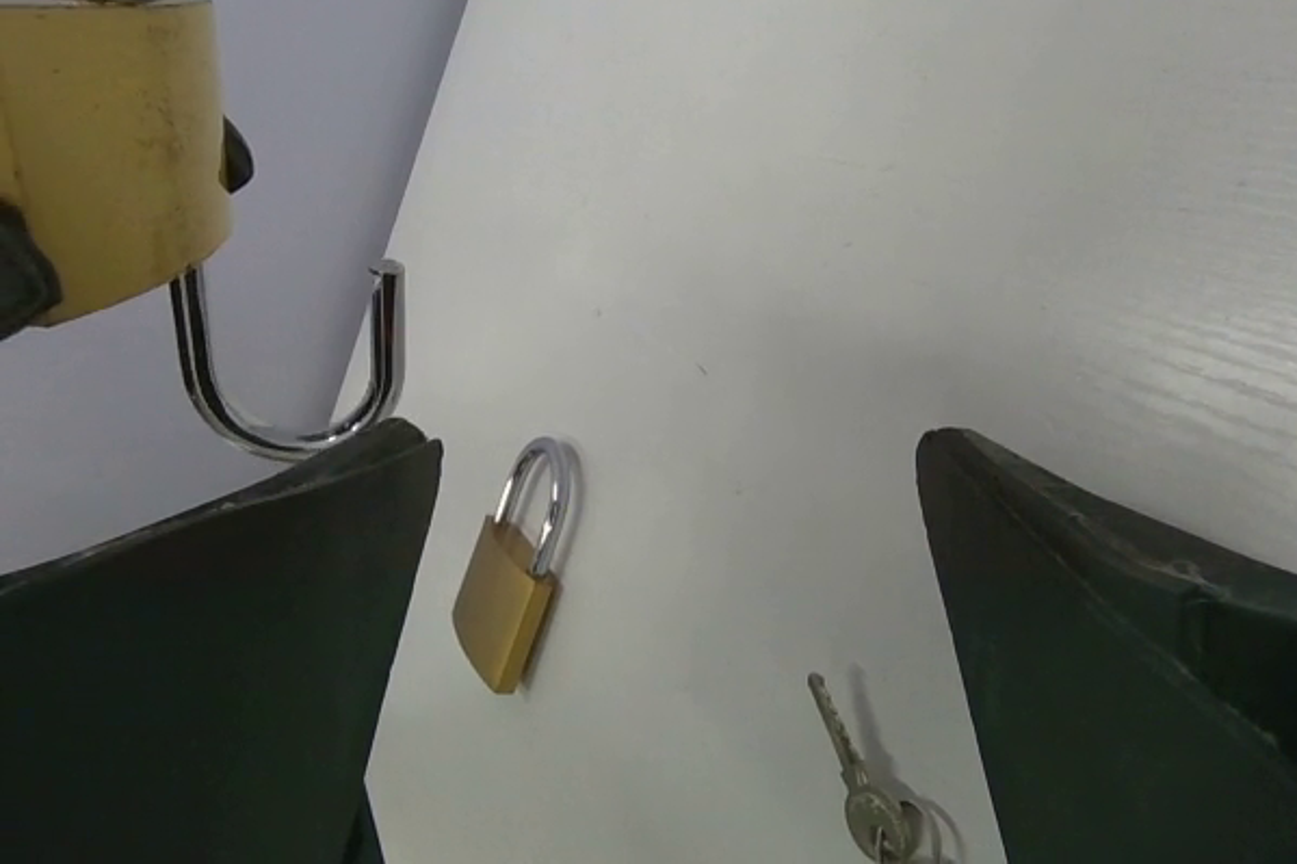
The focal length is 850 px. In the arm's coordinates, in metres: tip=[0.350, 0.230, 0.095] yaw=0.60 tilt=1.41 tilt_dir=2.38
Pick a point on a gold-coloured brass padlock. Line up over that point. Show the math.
Gold-coloured brass padlock: pixel (109, 85)
Where the gripper would land: (980, 515)
Offset right in the picture ≈ 0.003 m
Offset up in the picture ≈ 0.029 m
Picture right, in the arm's axes = (cos(yaw), sin(yaw)) = (cos(0.60), sin(0.60)) = (0.825, 0.565)
Picture up, in the arm's axes = (-sin(yaw), cos(yaw)) = (-0.565, 0.825)
Move = offset right × picture right + offset up × picture up = 0.003 × (0.825, 0.565) + 0.029 × (-0.565, 0.825) = (-0.014, 0.026) m
Goal = tip + move = (0.350, 0.230) + (-0.014, 0.026) = (0.336, 0.256) m
Distance to move = √((-0.014)² + 0.026²) = 0.030 m
Already lined up (within 0.02 m)? 0.030 ≥ 0.02, so no
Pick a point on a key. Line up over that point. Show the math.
Key: pixel (882, 826)
Where the gripper would land: (980, 515)
Offset right in the picture ≈ -0.035 m
Offset up in the picture ≈ -0.066 m
Picture right, in the arm's axes = (cos(yaw), sin(yaw)) = (cos(0.60), sin(0.60)) = (0.825, 0.565)
Picture up, in the arm's axes = (-sin(yaw), cos(yaw)) = (-0.565, 0.825)
Move = offset right × picture right + offset up × picture up = -0.035 × (0.825, 0.565) + (-0.066) × (-0.565, 0.825) = (0.008, -0.074) m
Goal = tip + move = (0.350, 0.230) + (0.008, -0.074) = (0.358, 0.156) m
Distance to move = √(0.008² + (-0.074)²) = 0.074 m
Already lined up (within 0.02 m)? 0.074 ≥ 0.02, so no
